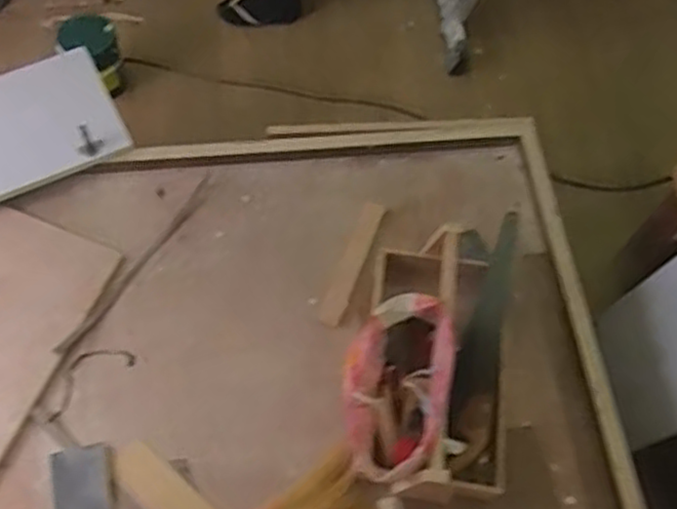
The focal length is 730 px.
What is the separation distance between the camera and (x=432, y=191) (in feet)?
5.560

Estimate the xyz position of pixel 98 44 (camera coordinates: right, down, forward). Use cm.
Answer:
(-65.9, -57.7, 197.7)

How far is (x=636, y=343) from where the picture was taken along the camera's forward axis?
1.626 meters

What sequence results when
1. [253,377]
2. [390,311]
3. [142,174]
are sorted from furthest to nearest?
[142,174] > [253,377] > [390,311]

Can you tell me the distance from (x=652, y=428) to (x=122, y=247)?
1197 mm

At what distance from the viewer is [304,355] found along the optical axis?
1.504 meters

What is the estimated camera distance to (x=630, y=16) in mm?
2301

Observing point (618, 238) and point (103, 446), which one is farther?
point (618, 238)

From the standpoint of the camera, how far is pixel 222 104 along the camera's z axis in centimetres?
225.8

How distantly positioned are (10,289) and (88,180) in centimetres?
30.2

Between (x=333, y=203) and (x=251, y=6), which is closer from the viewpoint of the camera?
(x=333, y=203)

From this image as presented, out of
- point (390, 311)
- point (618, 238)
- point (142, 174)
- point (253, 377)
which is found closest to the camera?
point (390, 311)

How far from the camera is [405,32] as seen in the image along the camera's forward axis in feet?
7.593

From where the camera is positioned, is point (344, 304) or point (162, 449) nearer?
point (162, 449)

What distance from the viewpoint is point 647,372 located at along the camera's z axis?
5.218 ft

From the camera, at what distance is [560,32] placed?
7.426ft

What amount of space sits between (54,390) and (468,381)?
32.68 inches

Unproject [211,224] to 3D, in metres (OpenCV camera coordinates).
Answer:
(-0.286, -0.068, 1.629)

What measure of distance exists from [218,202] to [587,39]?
1.312 m

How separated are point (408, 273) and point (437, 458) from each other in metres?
0.405

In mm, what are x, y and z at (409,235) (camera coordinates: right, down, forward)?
(159, -42, 1654)

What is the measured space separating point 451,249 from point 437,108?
3.177 feet

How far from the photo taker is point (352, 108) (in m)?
2.269
